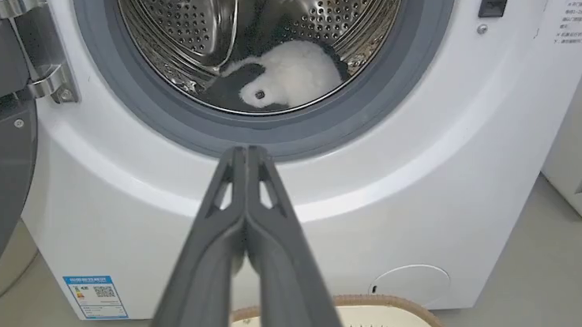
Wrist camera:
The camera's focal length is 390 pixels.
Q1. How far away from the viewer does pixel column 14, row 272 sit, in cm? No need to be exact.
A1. Close to 69 cm.

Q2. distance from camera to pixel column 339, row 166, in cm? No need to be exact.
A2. Looks like 45 cm.

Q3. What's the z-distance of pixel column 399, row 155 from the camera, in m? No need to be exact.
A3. About 0.45 m from the camera.

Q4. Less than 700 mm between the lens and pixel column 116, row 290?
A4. Yes

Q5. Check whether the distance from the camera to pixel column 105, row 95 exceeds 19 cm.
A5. Yes

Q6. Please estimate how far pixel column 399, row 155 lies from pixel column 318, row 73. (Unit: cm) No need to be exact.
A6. Estimated: 20 cm.

